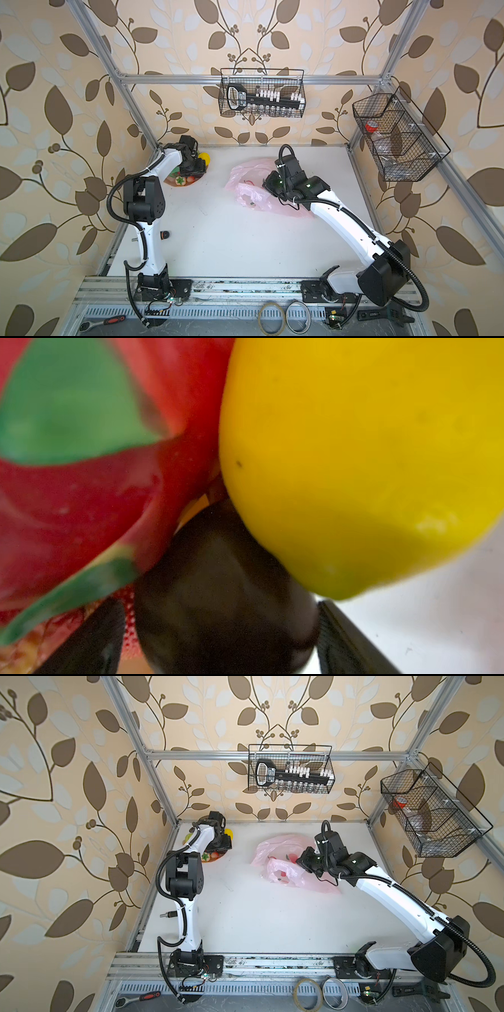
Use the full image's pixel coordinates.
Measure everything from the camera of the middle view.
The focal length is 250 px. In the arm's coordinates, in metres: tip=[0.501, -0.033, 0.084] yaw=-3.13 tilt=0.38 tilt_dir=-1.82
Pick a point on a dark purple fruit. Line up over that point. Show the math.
Dark purple fruit: pixel (223, 599)
Where the gripper would land: (218, 618)
Offset right in the image ~ -0.002 m
Offset up in the image ~ 0.023 m
Image right, in the arm's axes = (cos(yaw), sin(yaw)) = (cos(-3.13), sin(-3.13)) = (-1.000, -0.012)
Image up, in the arm's axes = (-sin(yaw), cos(yaw)) = (0.012, -1.000)
Move = offset right * image right + offset up * image up = -0.002 * (-1.000, -0.012) + 0.023 * (0.012, -1.000) = (0.002, -0.023) m
New position = tip + move = (0.501, -0.033) + (0.002, -0.023) = (0.503, -0.056) m
Distance to move = sqrt(0.002**2 + (-0.023)**2) = 0.023 m
Lined up before the move (within 0.02 m)? 0.023 >= 0.02, so no
